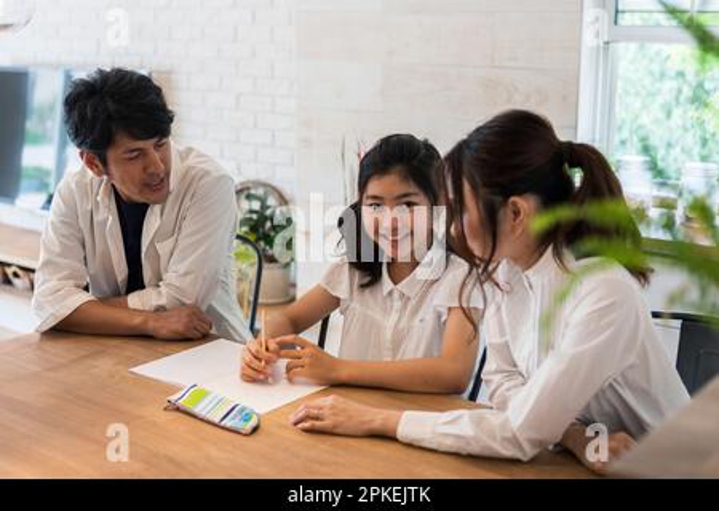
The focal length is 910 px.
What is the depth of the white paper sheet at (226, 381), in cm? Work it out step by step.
Edge pixels: (131, 369), (322, 388)
Actual span ≈ 39.1 cm
Span in pixels = √((322 − 131)² + (388 − 369)²) = 192 px
Distance = focal length × actual span ÷ span in pixels = 910 × 39.1 ÷ 192 = 185.3 cm
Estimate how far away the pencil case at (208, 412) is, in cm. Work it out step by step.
Edge pixels: (174, 393), (258, 426)
Actual span ≈ 16.2 cm
Span in pixels = √((258 − 174)² + (426 − 393)²) = 90 px
Distance = focal length × actual span ÷ span in pixels = 910 × 16.2 ÷ 90 = 163.8 cm
